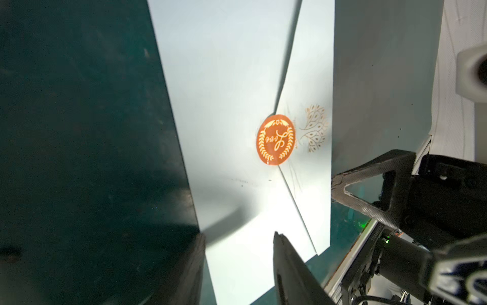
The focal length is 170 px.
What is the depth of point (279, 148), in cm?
11.4
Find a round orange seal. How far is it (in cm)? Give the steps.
Position in the image: (276, 130)
Endpoints: (274, 165), (276, 115)
Size in pixels = √((276 − 274)² + (165 − 115)²) = 50 px
Real size ≈ 3.1 cm
Depth = focal length × real size ÷ size in pixels = 170 × 3.1 ÷ 50 = 10.5 cm
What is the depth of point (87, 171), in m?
0.061
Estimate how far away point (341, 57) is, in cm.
13.7
